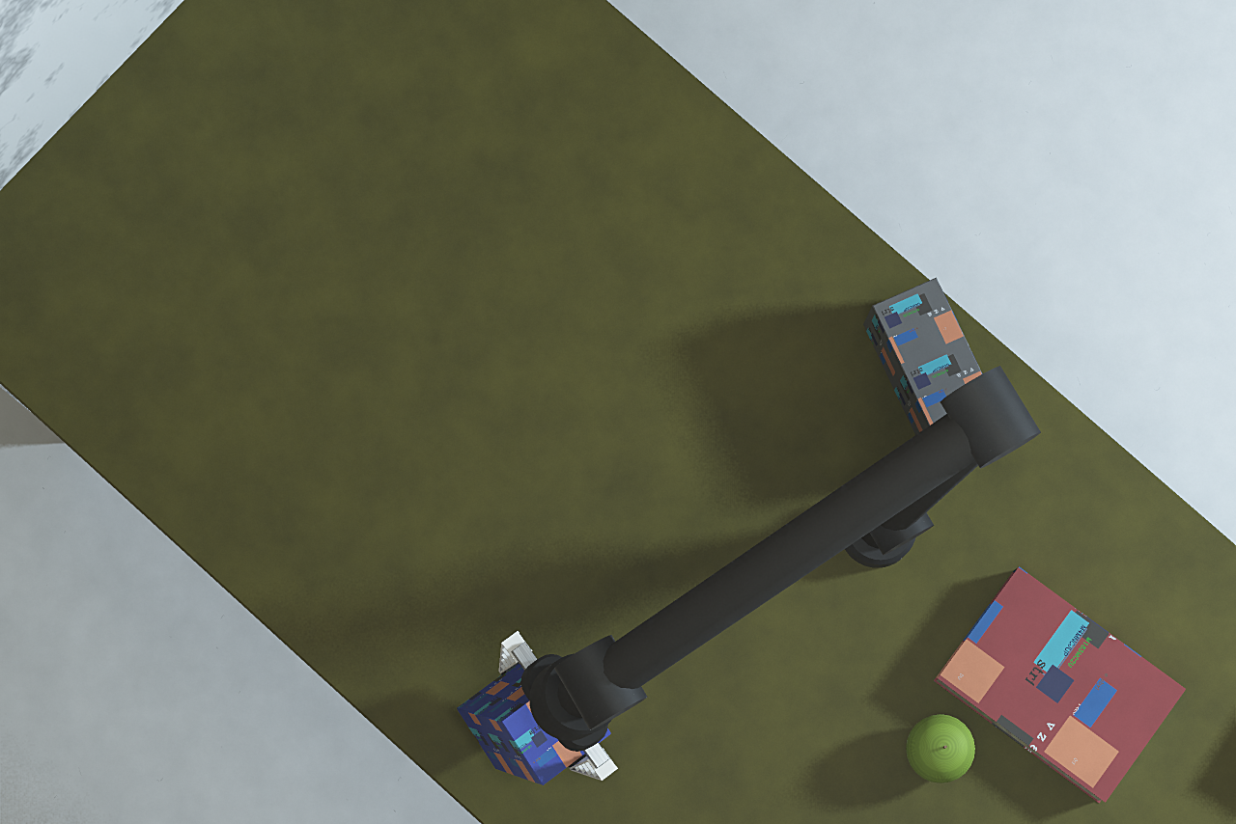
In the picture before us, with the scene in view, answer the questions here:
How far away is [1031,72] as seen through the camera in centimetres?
352.3

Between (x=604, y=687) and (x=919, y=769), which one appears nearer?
(x=604, y=687)

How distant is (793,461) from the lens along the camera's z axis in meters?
2.561

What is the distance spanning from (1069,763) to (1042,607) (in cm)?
14.4

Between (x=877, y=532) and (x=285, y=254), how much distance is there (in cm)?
62.8

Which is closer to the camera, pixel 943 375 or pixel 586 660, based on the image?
pixel 586 660

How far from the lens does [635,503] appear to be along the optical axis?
8.378 ft

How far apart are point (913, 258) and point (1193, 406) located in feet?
1.303

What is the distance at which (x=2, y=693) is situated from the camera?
338.3 cm

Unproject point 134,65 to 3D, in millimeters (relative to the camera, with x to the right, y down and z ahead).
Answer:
(-462, -332, 2620)

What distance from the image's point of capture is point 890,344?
2.491 metres

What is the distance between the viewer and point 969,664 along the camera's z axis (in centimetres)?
249.9

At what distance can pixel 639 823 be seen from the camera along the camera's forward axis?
2505 millimetres

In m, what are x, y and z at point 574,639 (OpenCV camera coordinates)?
(-0.041, 0.210, 2.532)

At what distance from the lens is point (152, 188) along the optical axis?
260.0 centimetres

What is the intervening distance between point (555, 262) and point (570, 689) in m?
0.563
